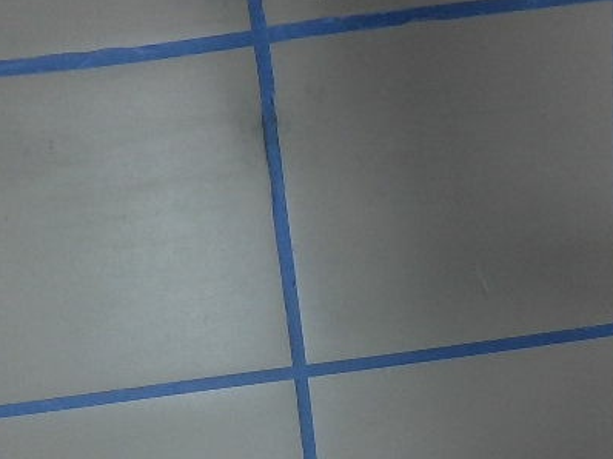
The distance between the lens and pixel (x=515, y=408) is 54.0 cm.
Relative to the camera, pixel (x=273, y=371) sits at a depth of 51.5 cm.
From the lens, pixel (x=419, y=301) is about 51.4 cm away.
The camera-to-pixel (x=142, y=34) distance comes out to 45.6 cm.
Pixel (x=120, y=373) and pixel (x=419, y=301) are 22.0 cm apart.
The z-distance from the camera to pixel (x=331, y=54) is 47.1 cm.
